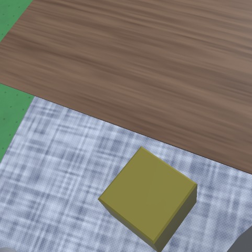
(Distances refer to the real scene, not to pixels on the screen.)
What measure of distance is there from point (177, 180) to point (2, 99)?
3.566ft

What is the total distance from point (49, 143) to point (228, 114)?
11.6 cm

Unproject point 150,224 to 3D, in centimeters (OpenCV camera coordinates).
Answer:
(1.1, 4.5, 15.3)

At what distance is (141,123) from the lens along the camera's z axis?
0.711 ft

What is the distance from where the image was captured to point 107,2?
10.78 inches

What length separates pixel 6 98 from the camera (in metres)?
1.149

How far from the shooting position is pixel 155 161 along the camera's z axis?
0.167 metres

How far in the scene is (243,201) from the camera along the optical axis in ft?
0.605

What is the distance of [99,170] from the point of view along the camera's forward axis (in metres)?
0.208

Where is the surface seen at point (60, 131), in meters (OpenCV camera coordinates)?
(-0.044, 0.003, 0.226)

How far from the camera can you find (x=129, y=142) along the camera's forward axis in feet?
0.699

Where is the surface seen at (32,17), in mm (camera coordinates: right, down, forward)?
(-76, -89, 280)

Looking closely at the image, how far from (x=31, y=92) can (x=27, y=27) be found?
0.064 m

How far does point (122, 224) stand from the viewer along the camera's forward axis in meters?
0.189

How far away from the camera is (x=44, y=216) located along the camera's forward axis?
20.0cm

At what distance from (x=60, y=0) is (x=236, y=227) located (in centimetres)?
22.2
